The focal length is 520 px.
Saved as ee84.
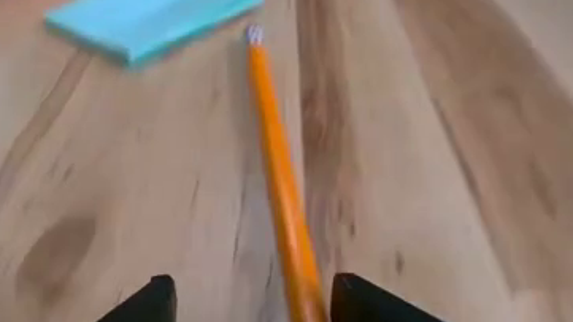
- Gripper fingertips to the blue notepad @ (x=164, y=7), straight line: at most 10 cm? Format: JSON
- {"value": false}
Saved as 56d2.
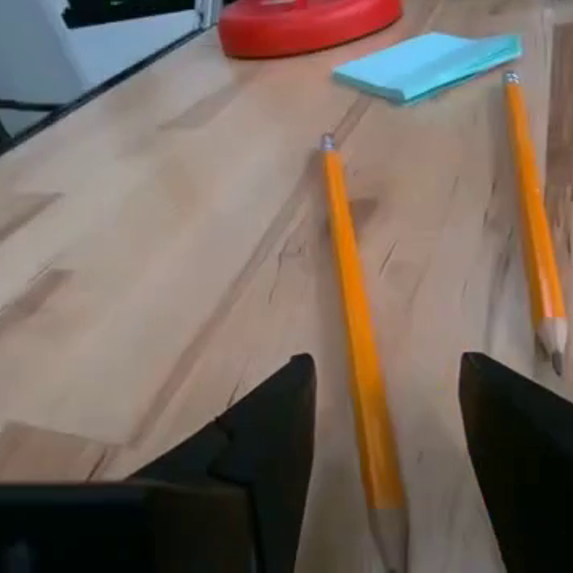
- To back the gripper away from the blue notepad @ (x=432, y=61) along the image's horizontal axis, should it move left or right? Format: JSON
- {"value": "left"}
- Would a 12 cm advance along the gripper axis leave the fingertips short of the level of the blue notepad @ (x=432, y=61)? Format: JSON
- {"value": true}
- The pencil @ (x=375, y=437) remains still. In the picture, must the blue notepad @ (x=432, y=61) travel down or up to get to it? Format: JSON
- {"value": "down"}
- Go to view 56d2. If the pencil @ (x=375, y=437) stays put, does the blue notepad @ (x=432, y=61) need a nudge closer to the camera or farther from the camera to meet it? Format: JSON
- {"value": "closer"}
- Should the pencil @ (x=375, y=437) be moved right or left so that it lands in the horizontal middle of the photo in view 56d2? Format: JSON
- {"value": "left"}
